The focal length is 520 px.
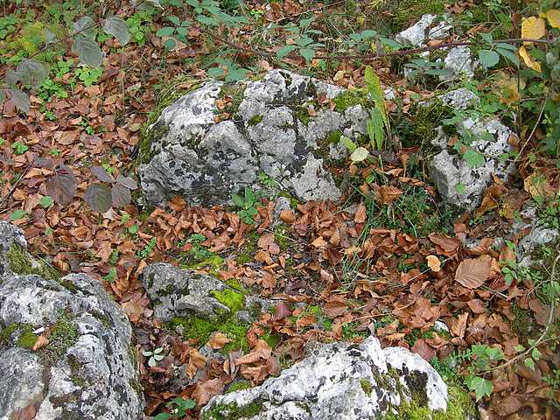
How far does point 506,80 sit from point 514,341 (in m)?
1.90

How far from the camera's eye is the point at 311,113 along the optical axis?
176 inches

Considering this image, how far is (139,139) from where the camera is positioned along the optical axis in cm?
507

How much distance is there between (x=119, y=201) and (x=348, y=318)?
1.79 meters

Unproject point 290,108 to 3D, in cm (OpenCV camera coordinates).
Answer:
(9, -88, 449)

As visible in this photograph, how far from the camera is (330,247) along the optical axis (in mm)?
4031

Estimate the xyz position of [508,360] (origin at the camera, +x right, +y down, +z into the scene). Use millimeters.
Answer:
(1364, 894, 3082)

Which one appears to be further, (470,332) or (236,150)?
(236,150)

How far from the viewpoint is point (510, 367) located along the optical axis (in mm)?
3045

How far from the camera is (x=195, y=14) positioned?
6.30 metres

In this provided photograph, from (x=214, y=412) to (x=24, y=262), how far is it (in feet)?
5.52

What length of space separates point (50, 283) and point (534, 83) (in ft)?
11.6

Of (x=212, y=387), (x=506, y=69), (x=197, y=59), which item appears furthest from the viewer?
(x=197, y=59)

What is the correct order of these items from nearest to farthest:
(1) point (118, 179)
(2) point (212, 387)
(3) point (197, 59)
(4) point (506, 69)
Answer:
(1) point (118, 179) < (2) point (212, 387) < (4) point (506, 69) < (3) point (197, 59)

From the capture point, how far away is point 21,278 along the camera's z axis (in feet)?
10.3

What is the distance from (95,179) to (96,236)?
55 cm

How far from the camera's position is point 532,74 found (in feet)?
12.0

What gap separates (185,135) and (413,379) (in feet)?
9.26

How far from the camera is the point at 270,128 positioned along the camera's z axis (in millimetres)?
4441

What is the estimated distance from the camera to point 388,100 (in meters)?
4.43

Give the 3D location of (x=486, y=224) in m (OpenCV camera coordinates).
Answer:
(1.50, 0.10, 3.75)

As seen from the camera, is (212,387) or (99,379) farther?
(212,387)

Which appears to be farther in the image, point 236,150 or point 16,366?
point 236,150
